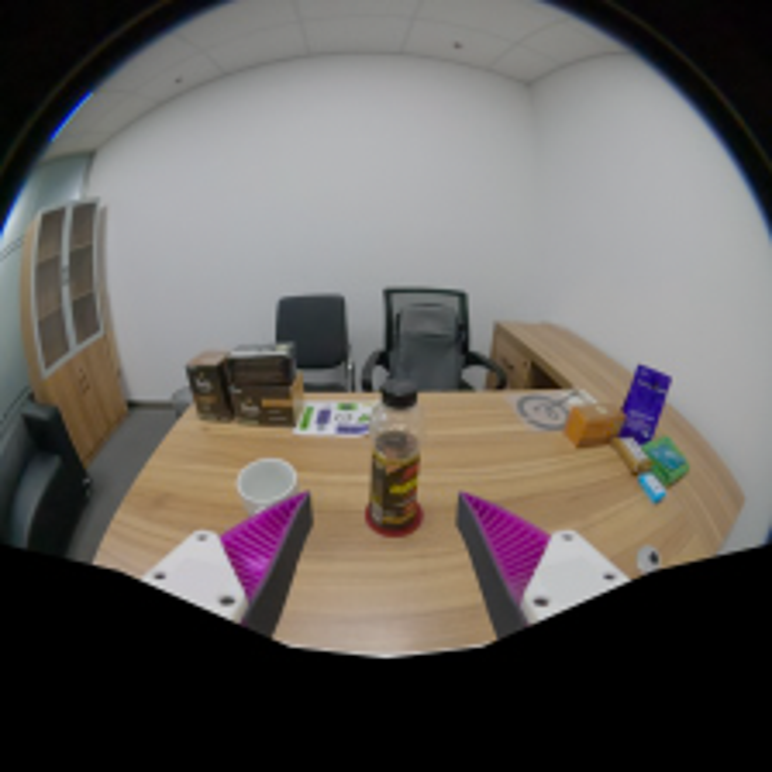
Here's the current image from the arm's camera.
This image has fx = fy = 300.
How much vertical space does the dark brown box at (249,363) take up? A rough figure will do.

7 inches

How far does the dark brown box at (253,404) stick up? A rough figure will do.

3 inches

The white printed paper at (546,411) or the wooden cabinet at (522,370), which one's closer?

The white printed paper

